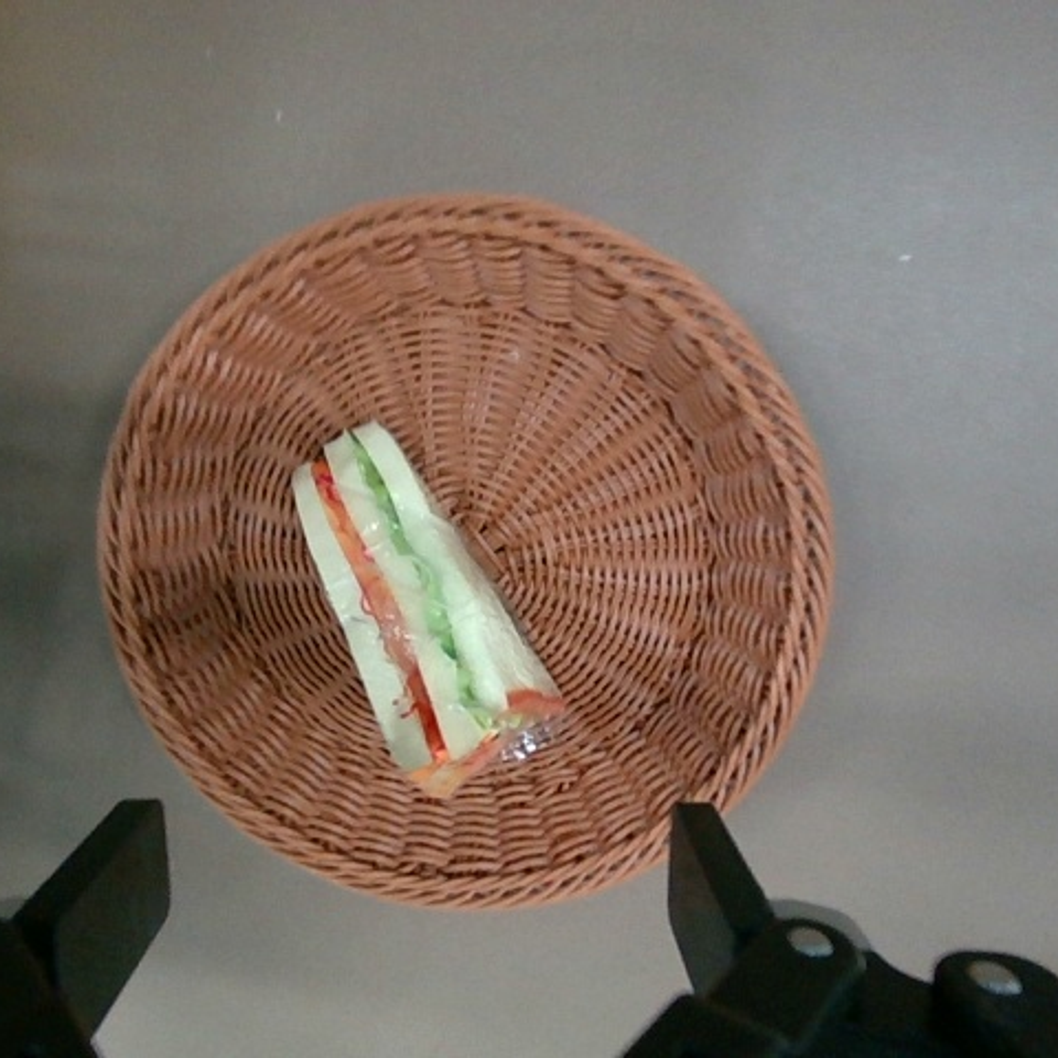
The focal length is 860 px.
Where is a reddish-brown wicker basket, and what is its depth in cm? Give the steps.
Position in the image: (704, 419)
Edge pixels: (181, 764), (750, 337)
Span in the image = sqrt((750 - 181)^2 + (764 - 337)^2) = 711 px
True span: about 28.8 cm
Distance = focal length * true span / span in the image = 860 * 28.8 / 711 = 34.8 cm
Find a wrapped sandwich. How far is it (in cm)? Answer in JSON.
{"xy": [415, 616], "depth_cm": 30.1}
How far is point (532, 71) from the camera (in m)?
0.348
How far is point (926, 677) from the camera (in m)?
0.388
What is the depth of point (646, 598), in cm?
37.5
